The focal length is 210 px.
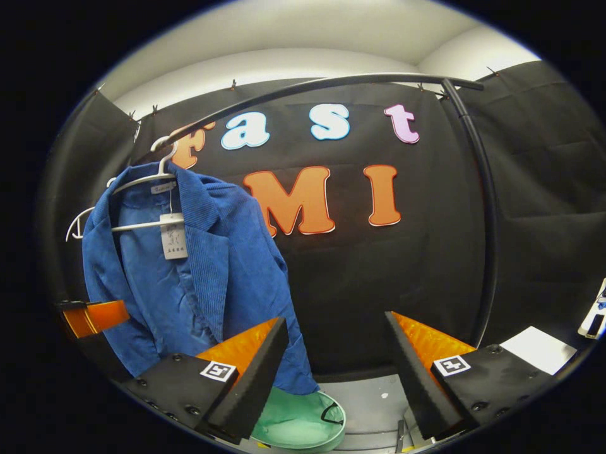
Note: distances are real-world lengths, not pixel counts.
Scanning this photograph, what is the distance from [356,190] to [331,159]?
0.192 metres

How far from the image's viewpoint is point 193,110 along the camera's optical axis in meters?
0.856

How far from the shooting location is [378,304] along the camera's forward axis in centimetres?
84.8

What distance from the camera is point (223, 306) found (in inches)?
12.21

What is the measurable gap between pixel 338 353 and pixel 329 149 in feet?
3.874

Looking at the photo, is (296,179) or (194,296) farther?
(296,179)

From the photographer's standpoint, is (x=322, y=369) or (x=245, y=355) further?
(x=322, y=369)

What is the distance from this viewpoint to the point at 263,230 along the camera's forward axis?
39.8cm

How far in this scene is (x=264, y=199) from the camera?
84.7cm

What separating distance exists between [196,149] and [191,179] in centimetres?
71.6

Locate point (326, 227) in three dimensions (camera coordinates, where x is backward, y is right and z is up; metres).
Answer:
(-0.844, 0.097, -0.002)

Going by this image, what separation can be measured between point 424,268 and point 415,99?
1075 mm

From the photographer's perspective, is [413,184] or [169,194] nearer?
[169,194]

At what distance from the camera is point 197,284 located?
303mm

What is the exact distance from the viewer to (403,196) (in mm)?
811

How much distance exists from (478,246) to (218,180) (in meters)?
1.194

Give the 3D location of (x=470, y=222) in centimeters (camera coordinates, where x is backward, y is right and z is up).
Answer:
(-77.3, 86.0, 3.0)

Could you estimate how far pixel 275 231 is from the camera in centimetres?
85.7

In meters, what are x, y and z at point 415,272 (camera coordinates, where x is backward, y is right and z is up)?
(-0.820, 0.528, -0.248)

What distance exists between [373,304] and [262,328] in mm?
878

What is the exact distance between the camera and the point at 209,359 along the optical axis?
77 millimetres

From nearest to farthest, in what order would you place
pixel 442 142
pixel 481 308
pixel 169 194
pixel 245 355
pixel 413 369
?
pixel 413 369 < pixel 245 355 < pixel 481 308 < pixel 169 194 < pixel 442 142

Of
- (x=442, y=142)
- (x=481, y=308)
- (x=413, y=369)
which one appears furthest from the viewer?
(x=442, y=142)
